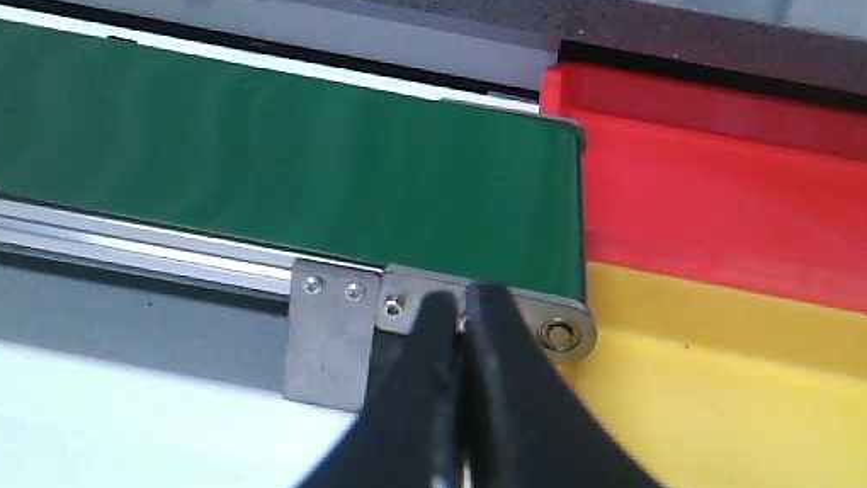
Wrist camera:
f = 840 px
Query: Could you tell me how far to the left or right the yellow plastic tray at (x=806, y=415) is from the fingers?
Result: 147mm right
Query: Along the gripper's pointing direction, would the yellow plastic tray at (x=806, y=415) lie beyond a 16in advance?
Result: no
